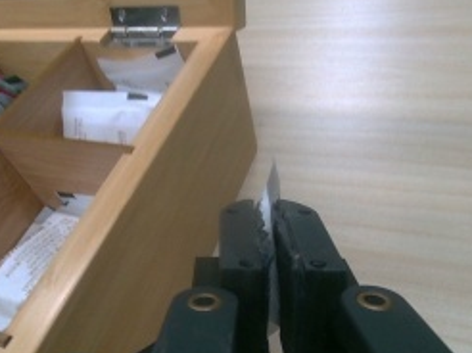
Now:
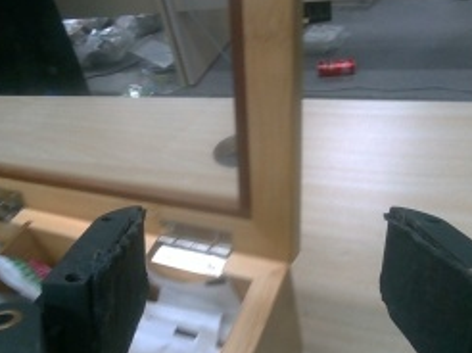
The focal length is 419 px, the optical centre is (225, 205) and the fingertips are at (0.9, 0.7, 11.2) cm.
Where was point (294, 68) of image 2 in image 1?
out of view
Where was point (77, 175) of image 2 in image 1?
out of view
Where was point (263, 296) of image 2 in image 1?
[207, 51]
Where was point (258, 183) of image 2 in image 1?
out of view
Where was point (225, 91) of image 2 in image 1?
out of view
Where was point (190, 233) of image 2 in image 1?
[140, 16]
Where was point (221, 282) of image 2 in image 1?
[169, 53]
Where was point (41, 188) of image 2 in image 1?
out of view
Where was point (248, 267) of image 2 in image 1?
[194, 34]
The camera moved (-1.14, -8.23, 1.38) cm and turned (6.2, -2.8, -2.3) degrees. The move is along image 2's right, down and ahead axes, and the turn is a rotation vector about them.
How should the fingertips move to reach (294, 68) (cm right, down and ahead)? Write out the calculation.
Same point in image 1: out of view, so can't triangulate
Estimated depth ≈ 14.6 cm
Right of the camera = (x − centre x) × depth / focal length = (294 − 225) × 14.6 / 419 = 2.4 cm
Down from the camera = (y − centre y) × depth / focal length = (68 − 205) × 14.6 / 419 = -4.8 cm
From the fingertips = (right, down, depth) − fingertips = (2.4, -4.8, 14.6) − (0.9, 0.7, 11.2) = (1.5, -5.5, 3.4) cm
Would closing now pinch that exact spot? no
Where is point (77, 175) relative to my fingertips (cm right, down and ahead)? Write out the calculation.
Same point in image 1: out of view, so can't triangulate
Estimated depth ≈ 22.8 cm
Right of the camera = (x − centre x) × depth / focal length = (77 − 225) × 22.8 / 419 = -8.1 cm
Down from the camera = (y − centre y) × depth / focal length = (175 − 205) × 22.8 / 419 = -1.6 cm
From the fingertips = (right, down, depth) − fingertips = (-8.1, -1.6, 22.8) − (0.9, 0.7, 11.2) = (-9.0, -2.3, 11.6) cm
Would closing now pinch that exact spot? no
